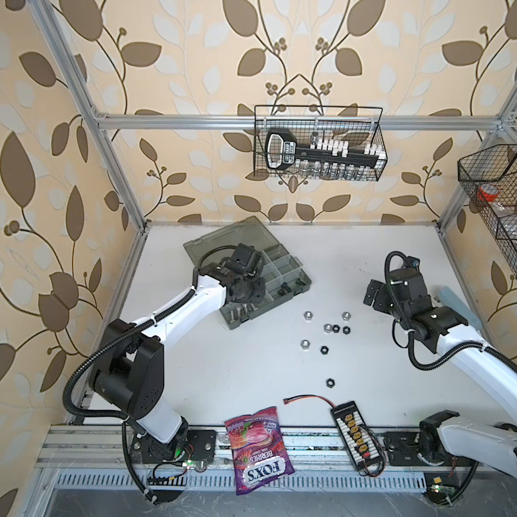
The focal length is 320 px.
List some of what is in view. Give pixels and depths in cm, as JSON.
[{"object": "socket set with ratchet", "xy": [319, 157], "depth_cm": 85.4}, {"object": "black parallel charging board", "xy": [351, 428], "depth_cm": 76.5}, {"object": "purple Fox's candy bag", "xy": [262, 456], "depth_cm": 71.7}, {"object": "red item in basket", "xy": [487, 192], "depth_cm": 88.9}, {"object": "red black wire lead", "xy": [286, 400], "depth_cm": 82.2}]
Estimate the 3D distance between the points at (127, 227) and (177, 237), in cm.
19.1
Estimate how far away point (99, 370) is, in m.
0.47
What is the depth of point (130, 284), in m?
1.07
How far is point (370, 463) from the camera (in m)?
0.73
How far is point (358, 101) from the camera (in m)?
0.90
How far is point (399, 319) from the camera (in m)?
0.65
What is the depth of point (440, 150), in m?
1.01
